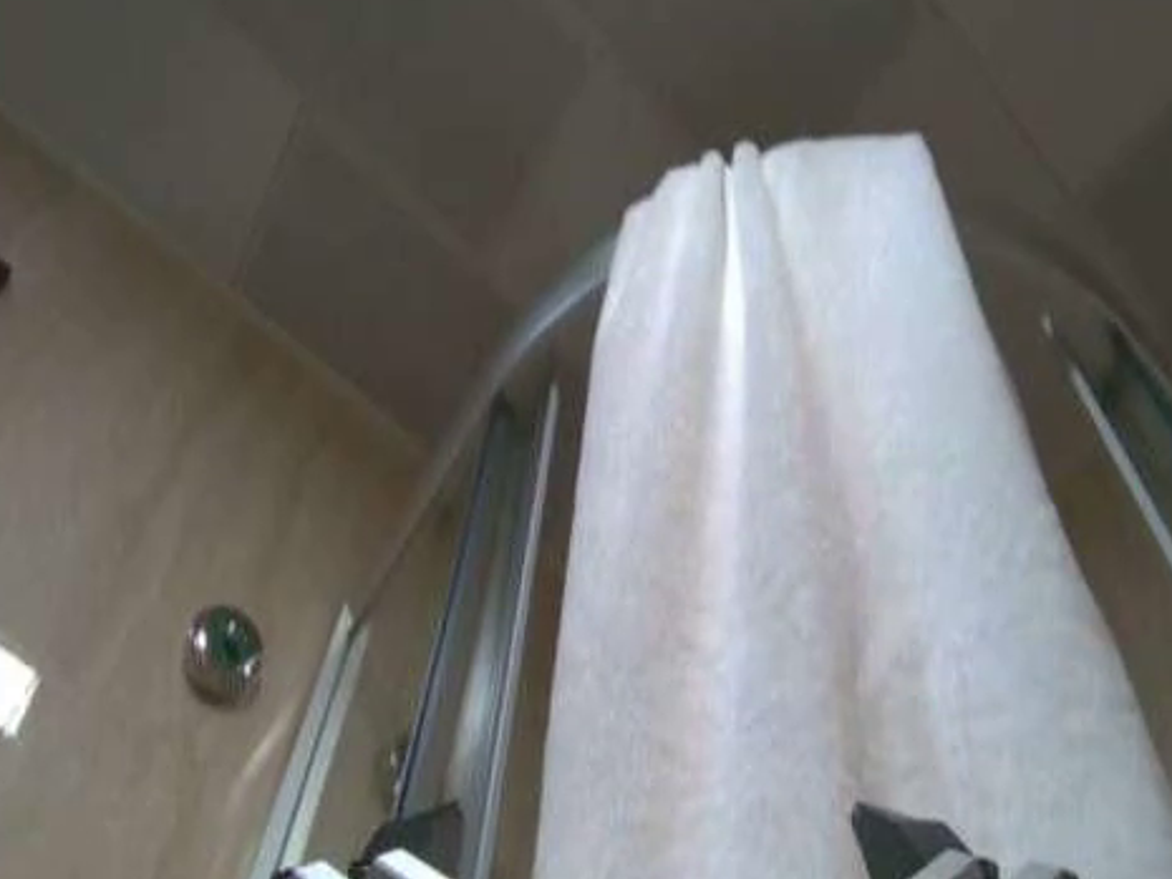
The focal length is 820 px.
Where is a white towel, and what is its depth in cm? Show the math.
Position in the image: (830, 608)
Edges: (540, 827), (1098, 613)
Size in pixels = sqrt((1098 - 540)**2 + (827 - 613)**2) = 598 px
True size ~ 25.5 cm
Distance from the camera = focal length * true size / size in pixels = 820 * 25.5 / 598 = 35.0 cm
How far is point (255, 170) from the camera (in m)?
1.155
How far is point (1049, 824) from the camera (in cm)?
31.3
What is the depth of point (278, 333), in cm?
127.6
